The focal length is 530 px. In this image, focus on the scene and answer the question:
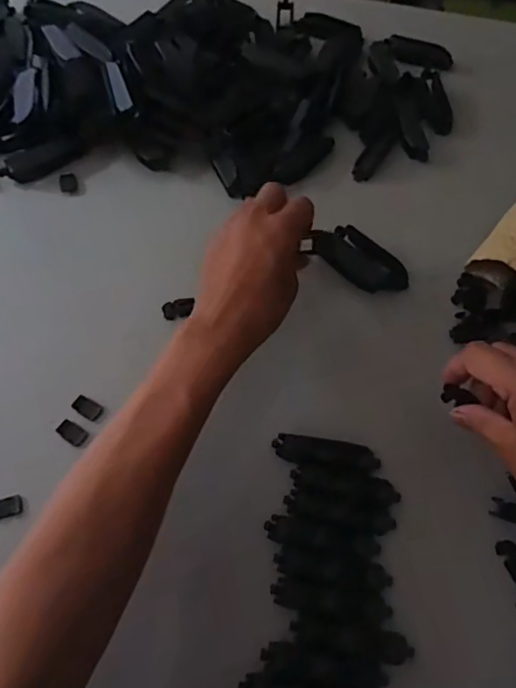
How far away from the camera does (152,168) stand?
50.0cm

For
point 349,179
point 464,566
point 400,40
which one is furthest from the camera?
point 400,40

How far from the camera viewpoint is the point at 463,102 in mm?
530

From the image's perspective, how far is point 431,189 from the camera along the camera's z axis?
19.77 inches

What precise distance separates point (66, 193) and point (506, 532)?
0.454 metres

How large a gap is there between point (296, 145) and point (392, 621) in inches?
15.65

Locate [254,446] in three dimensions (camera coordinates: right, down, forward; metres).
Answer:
(-0.001, 0.072, 0.378)

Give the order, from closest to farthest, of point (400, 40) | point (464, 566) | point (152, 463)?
point (152, 463) → point (464, 566) → point (400, 40)

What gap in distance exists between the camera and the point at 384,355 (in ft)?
1.366

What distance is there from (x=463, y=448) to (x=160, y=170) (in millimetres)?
357

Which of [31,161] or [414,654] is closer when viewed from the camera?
[414,654]

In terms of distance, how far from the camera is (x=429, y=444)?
15.04 inches

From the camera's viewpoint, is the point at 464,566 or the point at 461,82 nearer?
the point at 464,566

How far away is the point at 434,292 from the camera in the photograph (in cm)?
44.6

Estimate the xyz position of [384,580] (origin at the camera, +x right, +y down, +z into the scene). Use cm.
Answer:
(8.4, 15.5, 34.7)

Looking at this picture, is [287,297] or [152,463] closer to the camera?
[152,463]

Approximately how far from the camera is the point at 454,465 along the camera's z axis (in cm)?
37.5

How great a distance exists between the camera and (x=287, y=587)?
0.344 m

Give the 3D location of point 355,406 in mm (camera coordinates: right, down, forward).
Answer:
(75, 47, 398)

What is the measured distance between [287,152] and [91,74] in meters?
0.188

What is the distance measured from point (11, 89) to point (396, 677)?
0.573 meters

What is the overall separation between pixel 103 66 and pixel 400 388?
0.393 m

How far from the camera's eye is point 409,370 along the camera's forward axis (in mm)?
408
